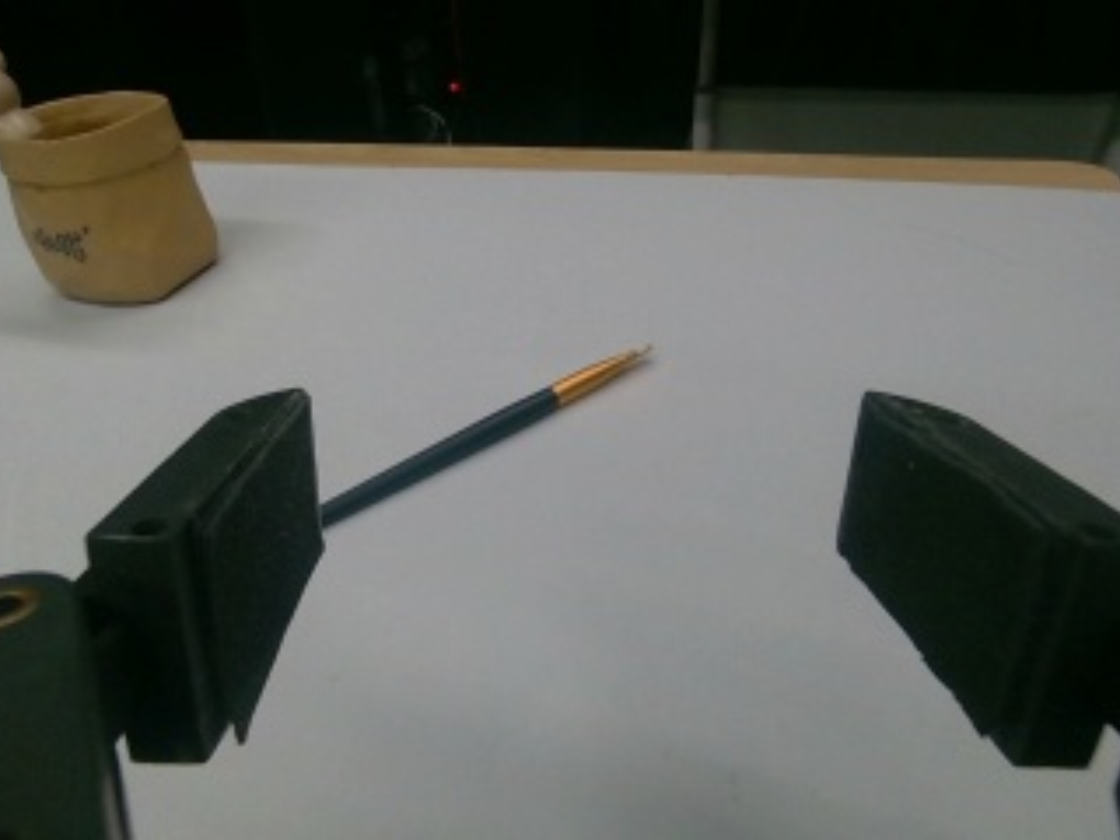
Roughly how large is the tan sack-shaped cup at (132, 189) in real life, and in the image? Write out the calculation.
True span ~ 7.7 cm
Edges: (24, 230), (191, 168)
Apparent span = sqrt((191 - 24)**2 + (230 - 168)**2) = 178 px
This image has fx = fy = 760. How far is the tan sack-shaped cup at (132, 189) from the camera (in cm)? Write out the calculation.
Depth = focal length * true span / apparent span = 760 * 7.7 / 178 = 32.9 cm
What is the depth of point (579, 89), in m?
1.661
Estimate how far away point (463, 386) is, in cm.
26.9
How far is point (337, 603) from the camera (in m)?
0.197
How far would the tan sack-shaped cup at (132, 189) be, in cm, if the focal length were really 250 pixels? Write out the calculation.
Depth = focal length * true span / apparent span = 250 * 7.7 / 178 = 10.8 cm
